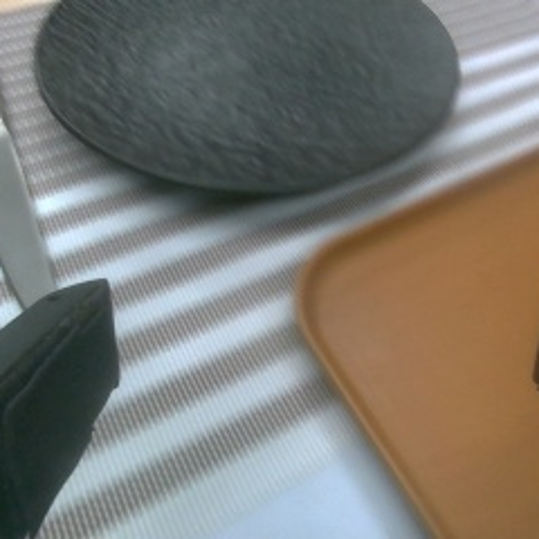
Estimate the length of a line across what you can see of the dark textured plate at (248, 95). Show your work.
Actual span ≈ 18.6 cm
Opposite edges: (43, 96), (452, 96)
Span in the image = 452 − 43 = 409 px
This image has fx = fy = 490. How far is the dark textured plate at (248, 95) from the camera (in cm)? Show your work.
Distance from the camera = focal length × actual span ÷ span in the image = 490 × 18.6 ÷ 409 = 22.3 cm
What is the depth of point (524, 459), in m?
0.158
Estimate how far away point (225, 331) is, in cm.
17.8
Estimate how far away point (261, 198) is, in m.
0.213
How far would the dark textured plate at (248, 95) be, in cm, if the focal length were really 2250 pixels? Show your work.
Distance from the camera = focal length × actual span ÷ span in the image = 2250 × 18.6 ÷ 409 = 102.3 cm
